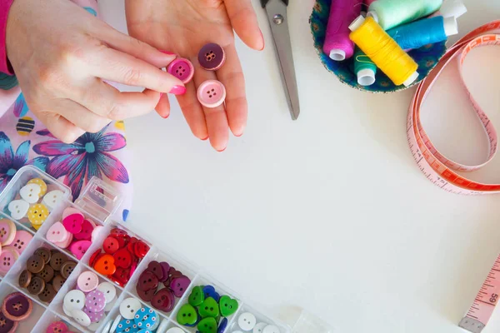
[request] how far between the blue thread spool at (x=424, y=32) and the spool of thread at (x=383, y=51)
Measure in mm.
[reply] 34
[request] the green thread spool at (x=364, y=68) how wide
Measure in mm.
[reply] 16
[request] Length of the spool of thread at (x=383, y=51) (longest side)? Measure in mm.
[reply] 60
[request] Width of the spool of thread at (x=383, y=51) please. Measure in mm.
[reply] 21
